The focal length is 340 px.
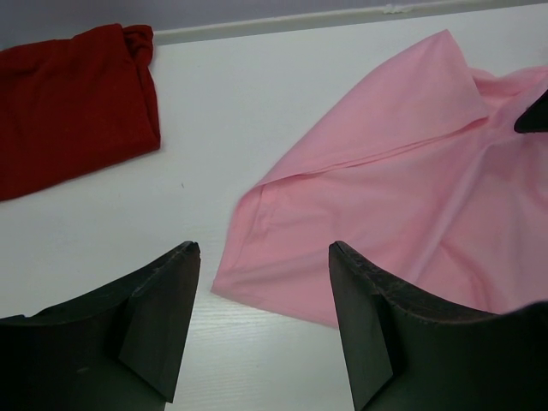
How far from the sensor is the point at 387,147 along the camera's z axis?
418 mm

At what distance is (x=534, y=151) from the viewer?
1.246 feet

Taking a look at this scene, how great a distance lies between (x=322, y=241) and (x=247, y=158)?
0.466ft

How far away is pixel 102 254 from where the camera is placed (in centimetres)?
39.1

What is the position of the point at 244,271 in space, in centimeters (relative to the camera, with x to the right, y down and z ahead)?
(-3.5, 6.7, 37.2)

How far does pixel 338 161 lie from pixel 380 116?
3.50 inches

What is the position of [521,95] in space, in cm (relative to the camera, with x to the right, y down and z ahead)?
(30.8, -14.5, 41.8)

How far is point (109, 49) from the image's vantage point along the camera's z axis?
0.450 meters

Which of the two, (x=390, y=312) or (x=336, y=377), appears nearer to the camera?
(x=390, y=312)

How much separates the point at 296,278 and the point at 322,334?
0.063 m

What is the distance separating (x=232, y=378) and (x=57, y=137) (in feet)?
1.202

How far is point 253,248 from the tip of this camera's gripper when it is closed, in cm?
23.3

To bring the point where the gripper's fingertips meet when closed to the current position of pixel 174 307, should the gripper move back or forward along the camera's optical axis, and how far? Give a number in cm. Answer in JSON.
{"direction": "back", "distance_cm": 3.3}

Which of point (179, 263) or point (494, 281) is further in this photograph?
point (494, 281)

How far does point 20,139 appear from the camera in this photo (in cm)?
43.1

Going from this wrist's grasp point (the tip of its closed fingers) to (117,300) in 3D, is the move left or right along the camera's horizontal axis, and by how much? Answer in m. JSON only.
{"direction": "left", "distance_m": 0.033}

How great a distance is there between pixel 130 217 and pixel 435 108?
41.1 cm

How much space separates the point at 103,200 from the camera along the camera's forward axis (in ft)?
1.367

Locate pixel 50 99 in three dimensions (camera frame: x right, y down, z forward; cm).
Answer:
(-30.1, -14.7, 44.0)

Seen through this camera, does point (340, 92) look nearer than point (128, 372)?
No

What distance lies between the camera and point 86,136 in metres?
0.425

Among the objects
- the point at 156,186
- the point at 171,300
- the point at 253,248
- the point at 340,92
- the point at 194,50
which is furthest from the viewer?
the point at 194,50

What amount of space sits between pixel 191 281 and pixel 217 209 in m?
0.268

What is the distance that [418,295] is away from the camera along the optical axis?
0.084 metres

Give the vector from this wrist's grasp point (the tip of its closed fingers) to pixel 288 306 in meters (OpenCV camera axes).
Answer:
(0.019, 0.085, 0.205)

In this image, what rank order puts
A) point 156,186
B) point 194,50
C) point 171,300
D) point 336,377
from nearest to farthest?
point 171,300, point 336,377, point 156,186, point 194,50

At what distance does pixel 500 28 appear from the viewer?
476mm
